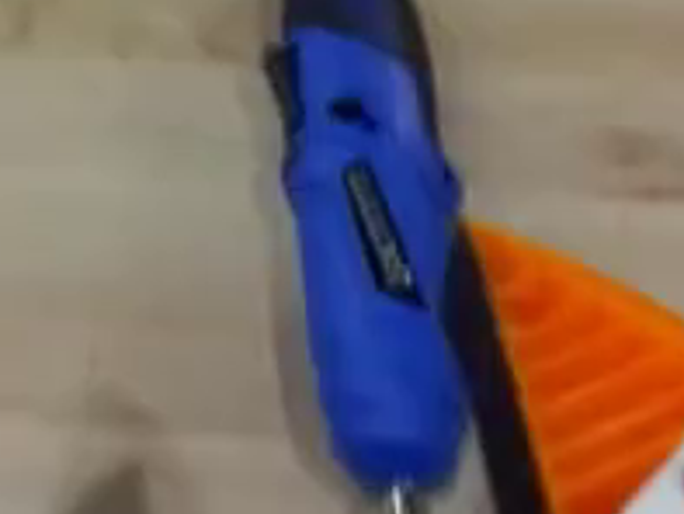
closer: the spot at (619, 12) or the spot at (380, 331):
spot at (380, 331)
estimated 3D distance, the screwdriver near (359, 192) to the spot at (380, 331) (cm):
4
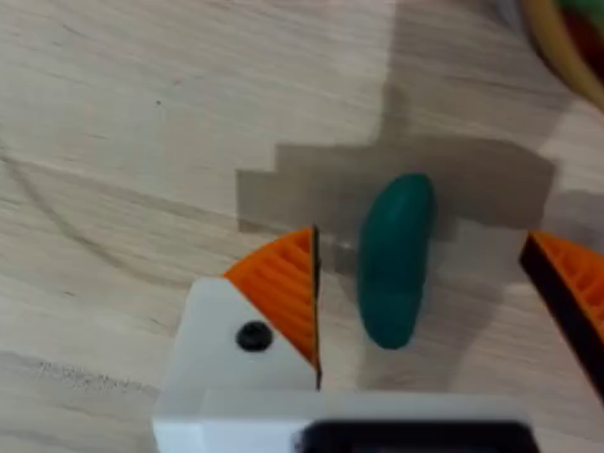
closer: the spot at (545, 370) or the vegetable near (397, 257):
vegetable near (397, 257)
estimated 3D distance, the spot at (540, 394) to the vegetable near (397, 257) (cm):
15
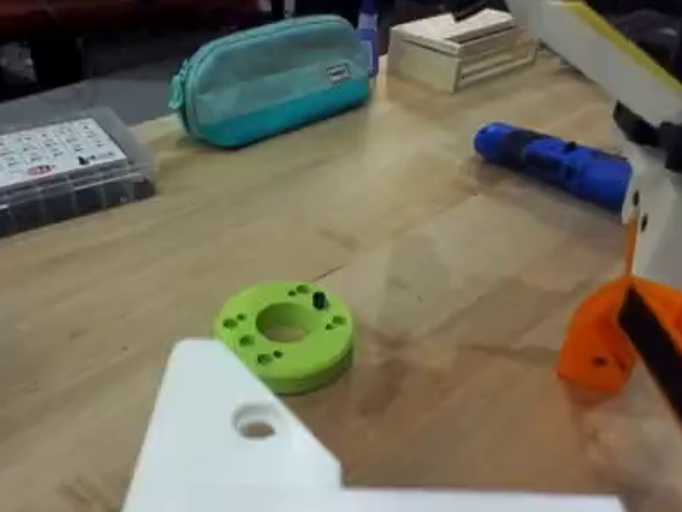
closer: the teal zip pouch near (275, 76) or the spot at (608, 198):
spot at (608, 198)
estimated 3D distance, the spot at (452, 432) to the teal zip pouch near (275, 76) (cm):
43
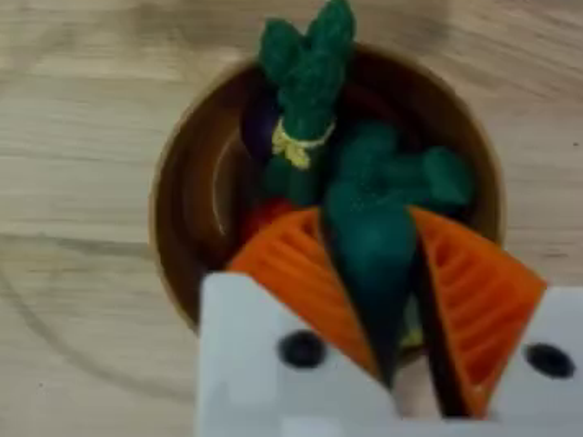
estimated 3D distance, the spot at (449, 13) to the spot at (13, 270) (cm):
28
